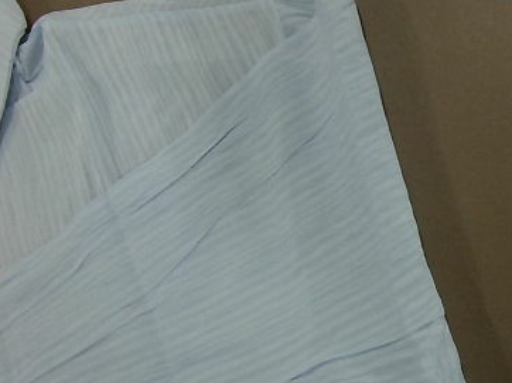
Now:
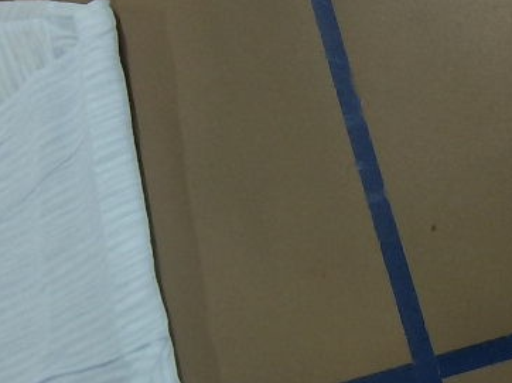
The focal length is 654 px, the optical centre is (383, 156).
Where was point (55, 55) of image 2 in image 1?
[286, 34]
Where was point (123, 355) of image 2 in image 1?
[403, 332]
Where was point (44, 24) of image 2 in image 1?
[268, 8]
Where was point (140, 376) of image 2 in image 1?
[429, 356]
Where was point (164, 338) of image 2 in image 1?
[443, 315]
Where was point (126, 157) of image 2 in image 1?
[380, 131]
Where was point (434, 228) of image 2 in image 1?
out of view
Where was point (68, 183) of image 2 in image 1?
[315, 162]
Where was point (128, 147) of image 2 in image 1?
[380, 122]
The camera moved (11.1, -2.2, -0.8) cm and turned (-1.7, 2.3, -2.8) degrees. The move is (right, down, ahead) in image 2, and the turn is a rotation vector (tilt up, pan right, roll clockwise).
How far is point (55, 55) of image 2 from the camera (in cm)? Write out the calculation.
Match in image 1: (286, 34)
Lens distortion: small
Corrected for the turn = (286, 34) rotated by (1.7, -2.3, 2.8) degrees = (265, 8)
Shift in x = 265 − 55 = 210 px
Pixels from centre = 265 − 383 = -118 px
Depth = (focal length × move right − pixels from centre × move ahead) / shift = (654 × 11.1 − (-118) × (-0.8)) / 210 = (7259.4 − 94.4) / 210 = 7165 / 210 = 34.1 cm
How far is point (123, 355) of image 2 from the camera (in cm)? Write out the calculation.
Match in image 1: (403, 332)
Lens distortion: small
Corrected for the turn = (403, 332) rotated by (1.7, -2.3, 2.8) degrees = (369, 311)
Shift in x = 369 − 123 = 246 px
Pixels from centre = 369 − 383 = -14 px
Depth = (focal length × move right − pixels from centre × move ahead) / shift = (654 × 11.1 − (-14) × (-0.8)) / 246 = (7259.4 − 11.2) / 246 = 7248.2 / 246 = 29.5 cm
